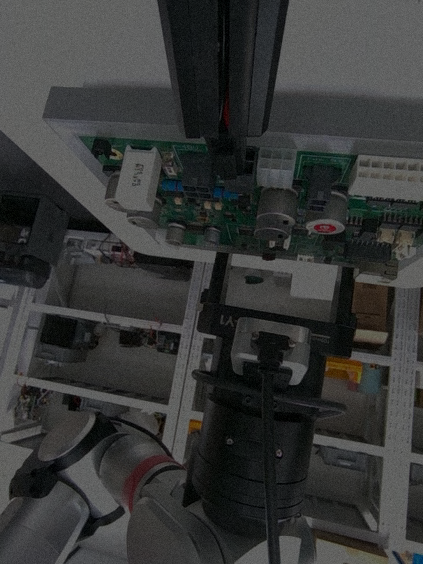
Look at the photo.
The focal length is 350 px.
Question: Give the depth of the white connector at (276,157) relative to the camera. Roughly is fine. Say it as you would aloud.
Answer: Fourteen centimetres

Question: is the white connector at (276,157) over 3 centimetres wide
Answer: No

